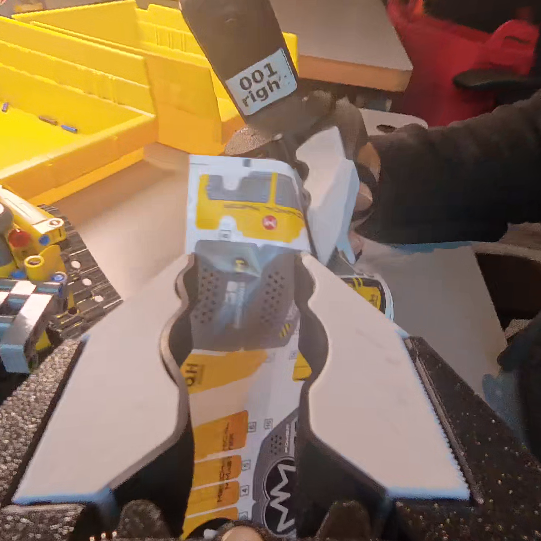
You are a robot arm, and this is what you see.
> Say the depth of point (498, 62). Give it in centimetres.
It's roughly 99.1 centimetres from the lens.
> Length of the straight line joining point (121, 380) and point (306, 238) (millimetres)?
92 millimetres or so.
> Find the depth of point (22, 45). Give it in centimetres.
47.3 centimetres, roughly.
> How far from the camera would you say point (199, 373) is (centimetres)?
Maybe 14.4 centimetres.
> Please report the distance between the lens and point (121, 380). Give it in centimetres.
Close to 8.0 centimetres.
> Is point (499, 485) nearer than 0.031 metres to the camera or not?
No
